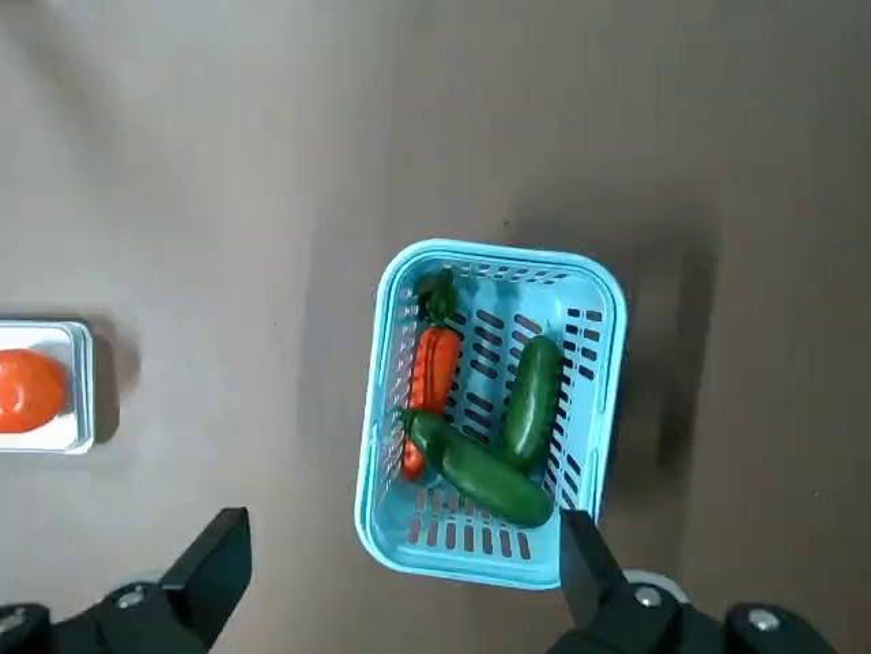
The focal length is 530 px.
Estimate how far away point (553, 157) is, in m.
0.56
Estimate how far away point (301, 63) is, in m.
0.57
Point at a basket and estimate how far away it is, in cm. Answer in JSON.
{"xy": [388, 342], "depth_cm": 43.1}
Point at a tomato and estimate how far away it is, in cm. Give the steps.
Pixel: (27, 388)
Edges: (34, 352), (34, 429)
Size in pixels = 429 - 352 = 77 px
Actual size ≈ 7.8 cm
Distance from the camera = focal length * actual size / size in pixels = 530 * 7.8 / 77 = 53.7 cm
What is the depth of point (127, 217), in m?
0.59
